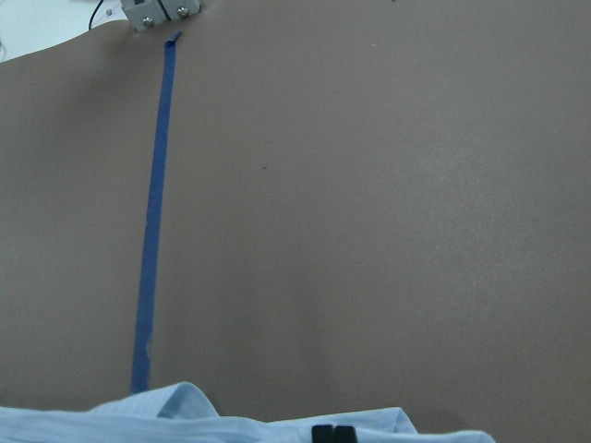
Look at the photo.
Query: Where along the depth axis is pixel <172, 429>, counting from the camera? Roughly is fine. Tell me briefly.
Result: The estimated depth of pixel <172, 429> from the camera is 19 centimetres.
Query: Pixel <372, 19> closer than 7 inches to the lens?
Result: No
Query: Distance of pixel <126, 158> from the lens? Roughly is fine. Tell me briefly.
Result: Looking through the camera, pixel <126, 158> is about 31 centimetres away.
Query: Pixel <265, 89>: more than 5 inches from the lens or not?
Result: Yes
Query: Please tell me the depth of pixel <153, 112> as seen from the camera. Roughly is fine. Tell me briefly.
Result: Measured from the camera, pixel <153, 112> is 33 centimetres away.
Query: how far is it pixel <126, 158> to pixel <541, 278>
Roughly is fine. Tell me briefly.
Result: The distance separating pixel <126, 158> and pixel <541, 278> is roughly 27 centimetres.
